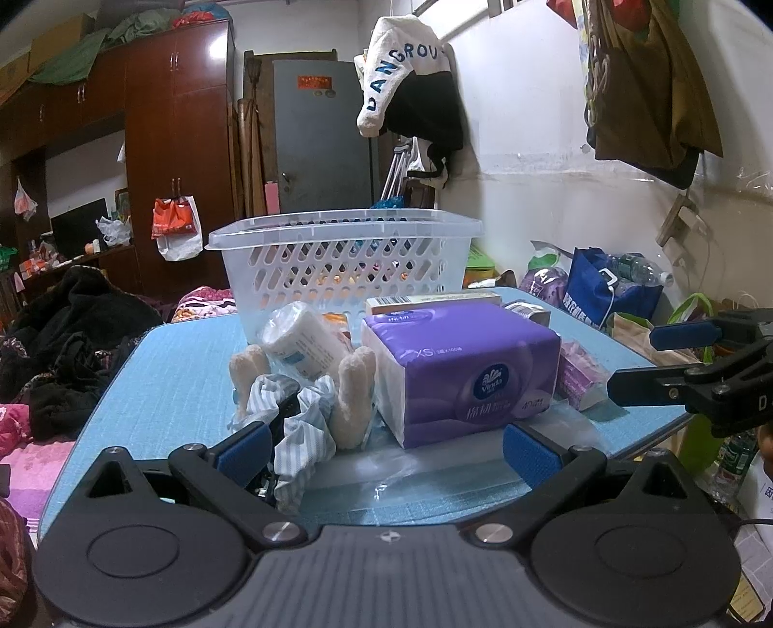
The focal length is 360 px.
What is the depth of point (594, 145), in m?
0.575
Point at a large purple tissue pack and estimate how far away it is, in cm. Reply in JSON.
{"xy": [459, 372], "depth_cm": 21.2}
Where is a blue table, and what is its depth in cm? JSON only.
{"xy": [169, 377], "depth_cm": 32.4}
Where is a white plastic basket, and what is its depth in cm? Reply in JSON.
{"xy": [348, 251], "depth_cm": 33.8}
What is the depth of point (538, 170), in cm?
102.3
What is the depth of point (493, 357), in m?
0.217
